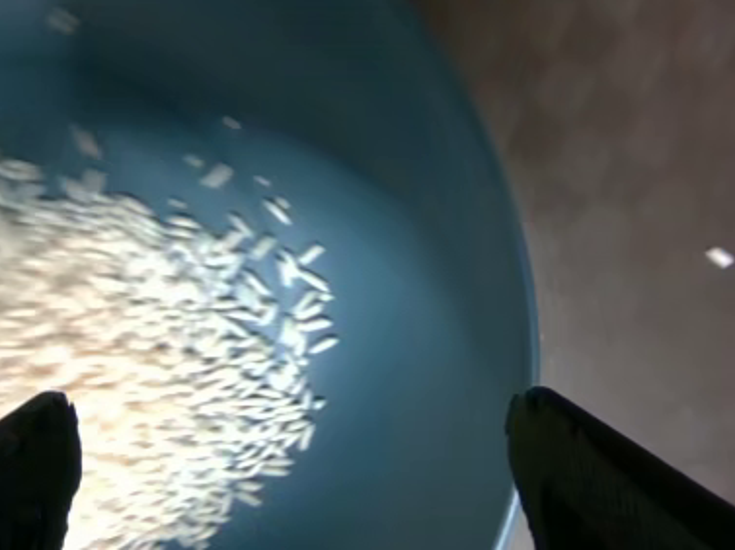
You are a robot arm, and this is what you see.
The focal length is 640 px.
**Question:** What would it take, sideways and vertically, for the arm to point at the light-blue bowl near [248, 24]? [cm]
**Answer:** Left 0.8 centimetres; up 4.5 centimetres

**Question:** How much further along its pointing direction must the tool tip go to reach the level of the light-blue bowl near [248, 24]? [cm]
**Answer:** 7.2 centimetres

